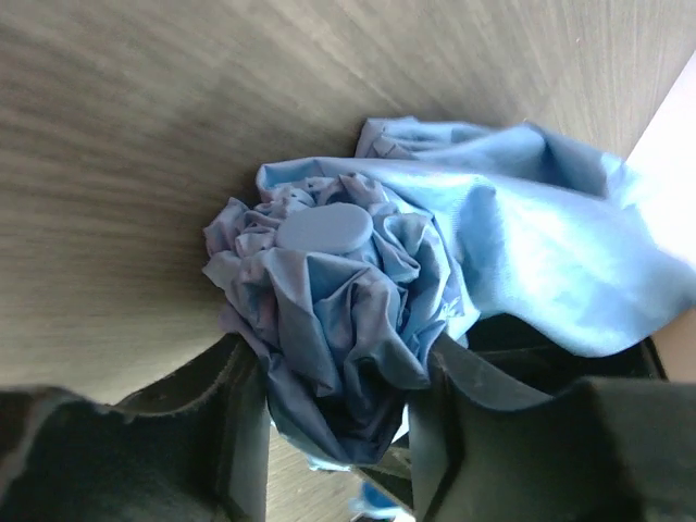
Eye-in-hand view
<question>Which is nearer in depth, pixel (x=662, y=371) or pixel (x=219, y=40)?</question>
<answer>Pixel (x=219, y=40).</answer>
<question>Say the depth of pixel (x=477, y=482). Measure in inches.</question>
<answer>2.5 inches.</answer>
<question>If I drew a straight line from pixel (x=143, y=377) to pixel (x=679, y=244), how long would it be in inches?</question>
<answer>27.3 inches.</answer>
